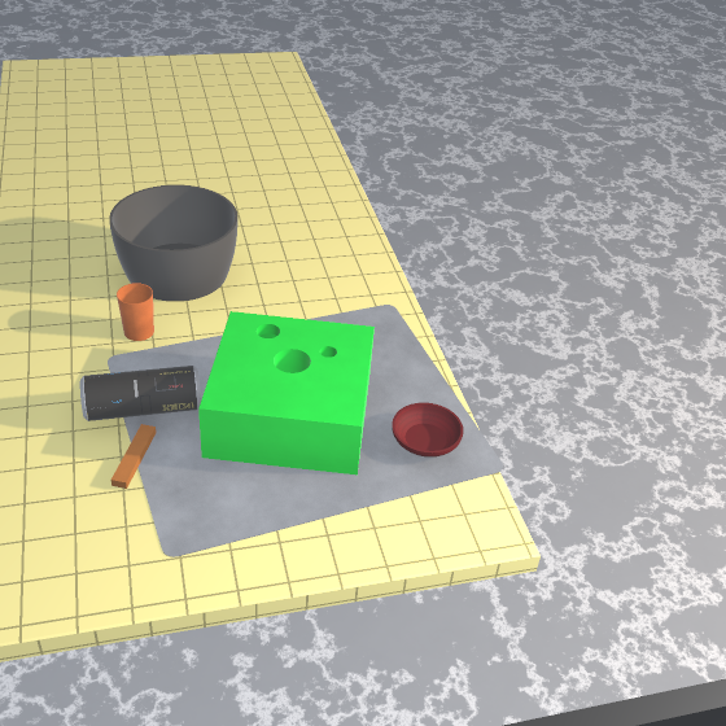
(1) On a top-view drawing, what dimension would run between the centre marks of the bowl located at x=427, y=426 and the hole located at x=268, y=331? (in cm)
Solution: 21.5
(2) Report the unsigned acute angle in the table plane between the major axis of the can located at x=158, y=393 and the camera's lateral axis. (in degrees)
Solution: 13
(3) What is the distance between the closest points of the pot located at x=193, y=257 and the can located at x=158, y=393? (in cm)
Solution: 17.1
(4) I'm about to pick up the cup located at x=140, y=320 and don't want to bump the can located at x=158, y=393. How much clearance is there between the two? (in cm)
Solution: 10.3
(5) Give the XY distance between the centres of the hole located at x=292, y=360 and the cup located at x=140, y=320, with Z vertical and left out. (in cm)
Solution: 24.7
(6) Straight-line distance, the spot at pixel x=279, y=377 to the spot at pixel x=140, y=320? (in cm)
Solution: 24.1
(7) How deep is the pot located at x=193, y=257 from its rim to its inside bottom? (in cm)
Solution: 8.7
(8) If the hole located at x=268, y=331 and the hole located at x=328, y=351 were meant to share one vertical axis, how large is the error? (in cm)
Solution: 8.0
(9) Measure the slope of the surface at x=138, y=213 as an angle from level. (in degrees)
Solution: 84
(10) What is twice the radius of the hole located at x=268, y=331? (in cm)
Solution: 2.8
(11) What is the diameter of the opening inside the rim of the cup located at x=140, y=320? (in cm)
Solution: 4.3
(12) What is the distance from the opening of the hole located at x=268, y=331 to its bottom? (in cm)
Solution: 1.5
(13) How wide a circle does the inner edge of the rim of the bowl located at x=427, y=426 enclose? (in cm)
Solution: 7.8
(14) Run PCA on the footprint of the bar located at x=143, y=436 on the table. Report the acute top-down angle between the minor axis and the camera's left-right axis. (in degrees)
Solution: 8
